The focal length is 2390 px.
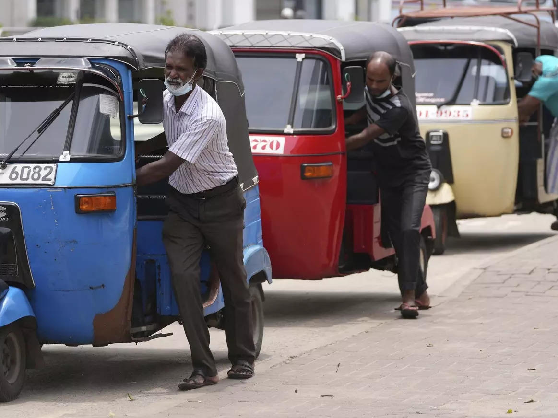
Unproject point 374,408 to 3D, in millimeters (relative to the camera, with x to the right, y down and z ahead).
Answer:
(461, 966, 11567)

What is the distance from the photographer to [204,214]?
12739 millimetres

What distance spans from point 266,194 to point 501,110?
320 inches

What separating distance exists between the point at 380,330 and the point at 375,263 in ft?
8.36

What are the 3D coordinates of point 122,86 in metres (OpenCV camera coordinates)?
(-0.80, -0.63, 12.25)

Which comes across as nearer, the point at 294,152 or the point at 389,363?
the point at 389,363

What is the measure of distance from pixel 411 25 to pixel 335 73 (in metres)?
11.3

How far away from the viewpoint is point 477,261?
24.1m

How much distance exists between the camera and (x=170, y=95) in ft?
41.8

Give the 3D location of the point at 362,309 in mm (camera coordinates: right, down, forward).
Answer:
(656, 790, 18804)

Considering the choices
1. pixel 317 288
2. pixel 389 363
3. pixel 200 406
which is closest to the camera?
pixel 200 406

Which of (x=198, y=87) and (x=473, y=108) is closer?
(x=198, y=87)

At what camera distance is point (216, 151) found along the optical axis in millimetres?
12794

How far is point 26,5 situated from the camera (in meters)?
79.4

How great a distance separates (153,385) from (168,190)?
1130 mm

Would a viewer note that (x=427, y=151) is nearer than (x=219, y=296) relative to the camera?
No

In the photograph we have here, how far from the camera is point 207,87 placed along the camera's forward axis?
13.7m

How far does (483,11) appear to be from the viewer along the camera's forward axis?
2730 cm

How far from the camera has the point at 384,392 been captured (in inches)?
486

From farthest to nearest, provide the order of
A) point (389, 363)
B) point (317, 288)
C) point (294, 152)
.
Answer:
1. point (317, 288)
2. point (294, 152)
3. point (389, 363)

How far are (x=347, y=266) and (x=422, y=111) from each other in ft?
21.5

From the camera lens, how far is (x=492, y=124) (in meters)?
24.4

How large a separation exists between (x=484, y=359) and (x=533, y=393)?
182 centimetres
